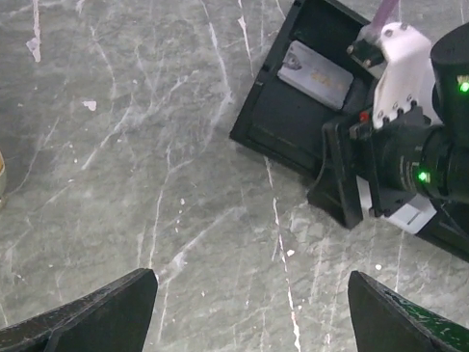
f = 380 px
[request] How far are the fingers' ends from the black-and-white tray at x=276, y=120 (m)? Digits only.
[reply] 0.311
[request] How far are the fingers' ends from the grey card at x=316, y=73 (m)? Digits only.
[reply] 0.364
